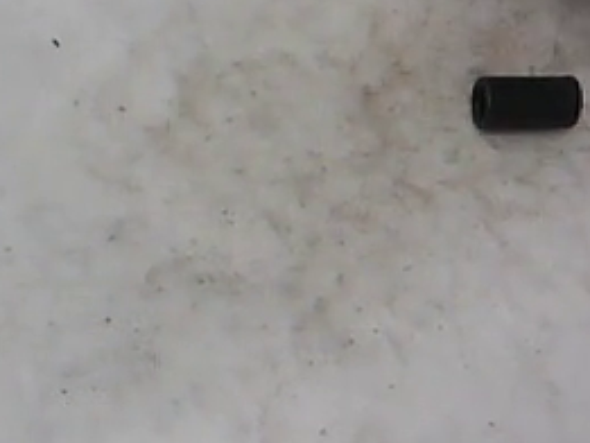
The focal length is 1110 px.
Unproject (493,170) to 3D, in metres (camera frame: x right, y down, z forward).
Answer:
(0.067, -0.017, 0.371)

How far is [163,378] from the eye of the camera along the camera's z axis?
31.9 cm

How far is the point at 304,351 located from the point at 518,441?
0.224 feet

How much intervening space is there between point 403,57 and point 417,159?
4.2cm

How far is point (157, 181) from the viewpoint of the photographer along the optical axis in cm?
35.0

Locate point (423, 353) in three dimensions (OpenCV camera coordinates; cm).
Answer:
(3.9, 4.0, 33.4)

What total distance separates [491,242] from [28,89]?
0.511 feet

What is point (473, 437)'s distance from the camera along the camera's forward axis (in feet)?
1.061

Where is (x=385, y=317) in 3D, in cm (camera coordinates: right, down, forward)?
(2.8, 2.9, 33.8)

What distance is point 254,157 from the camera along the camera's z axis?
0.360m

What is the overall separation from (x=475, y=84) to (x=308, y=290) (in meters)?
0.096

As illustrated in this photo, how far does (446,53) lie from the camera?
1.290 feet

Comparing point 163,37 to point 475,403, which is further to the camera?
point 163,37

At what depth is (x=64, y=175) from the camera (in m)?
0.347

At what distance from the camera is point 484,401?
329mm

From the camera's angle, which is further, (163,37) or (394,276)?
(163,37)

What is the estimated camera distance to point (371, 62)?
386 mm

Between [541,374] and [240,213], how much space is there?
0.344 feet

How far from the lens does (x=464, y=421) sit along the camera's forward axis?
32.5cm

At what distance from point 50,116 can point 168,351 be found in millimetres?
88

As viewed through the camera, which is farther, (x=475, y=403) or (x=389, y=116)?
(x=389, y=116)
